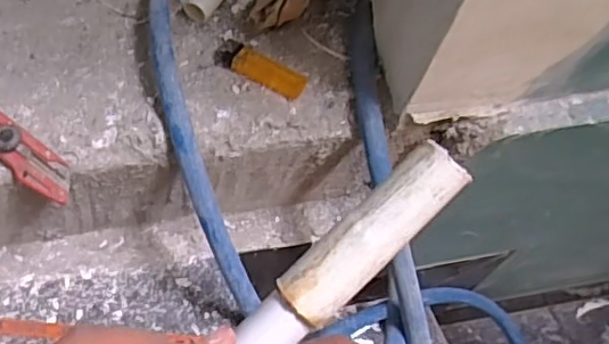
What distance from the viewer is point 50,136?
0.495 m

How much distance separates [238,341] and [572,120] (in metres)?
0.435

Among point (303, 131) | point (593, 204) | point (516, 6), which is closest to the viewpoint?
point (516, 6)

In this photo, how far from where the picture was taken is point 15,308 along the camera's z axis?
553 millimetres

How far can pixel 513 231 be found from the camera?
765 mm

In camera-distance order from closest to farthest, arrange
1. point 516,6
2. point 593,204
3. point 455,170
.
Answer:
point 455,170
point 516,6
point 593,204

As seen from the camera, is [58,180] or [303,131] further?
[303,131]

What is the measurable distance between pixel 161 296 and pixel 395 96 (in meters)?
0.278

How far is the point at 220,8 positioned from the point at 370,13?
139 mm

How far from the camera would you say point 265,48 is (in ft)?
1.881

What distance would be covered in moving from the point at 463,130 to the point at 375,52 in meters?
0.100

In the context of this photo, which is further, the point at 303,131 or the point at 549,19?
the point at 303,131

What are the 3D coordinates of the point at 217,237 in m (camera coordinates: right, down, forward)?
(-0.070, 0.052, 0.515)

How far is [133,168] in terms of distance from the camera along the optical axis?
51.2 centimetres

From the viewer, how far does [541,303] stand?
1149 mm

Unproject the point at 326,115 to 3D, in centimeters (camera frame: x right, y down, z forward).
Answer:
(1.7, -4.9, 55.6)

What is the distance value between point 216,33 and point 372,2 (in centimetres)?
14.1

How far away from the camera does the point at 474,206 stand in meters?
0.687

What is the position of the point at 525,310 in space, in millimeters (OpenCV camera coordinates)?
(342, 215, 1121)

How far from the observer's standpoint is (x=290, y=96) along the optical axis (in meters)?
0.549

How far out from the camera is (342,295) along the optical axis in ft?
0.807

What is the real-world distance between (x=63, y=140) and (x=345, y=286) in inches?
13.11
